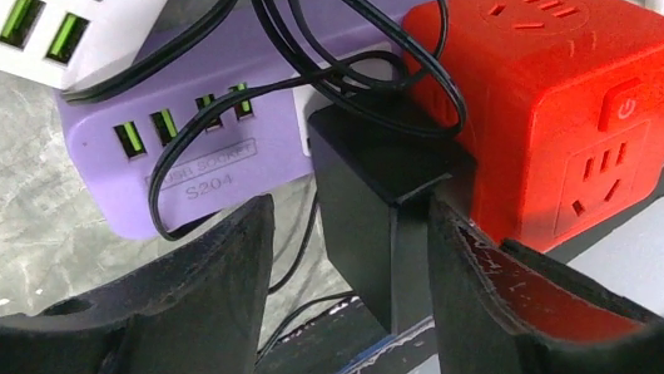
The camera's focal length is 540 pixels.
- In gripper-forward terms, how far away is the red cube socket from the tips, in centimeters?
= 1.7
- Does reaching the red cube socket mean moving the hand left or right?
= right
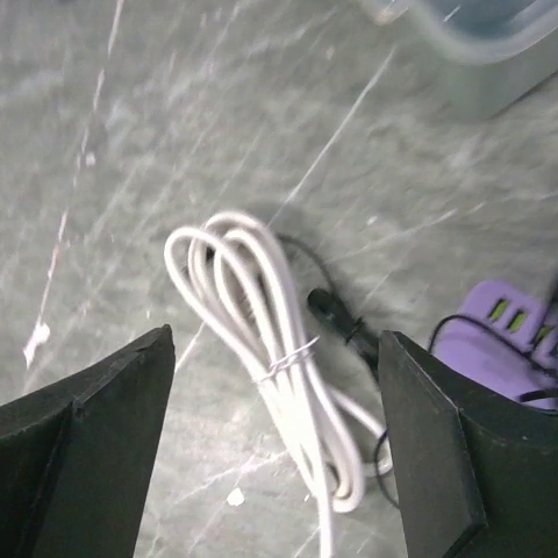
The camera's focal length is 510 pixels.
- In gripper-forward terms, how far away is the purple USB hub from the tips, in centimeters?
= 6.2
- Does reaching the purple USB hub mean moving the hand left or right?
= right
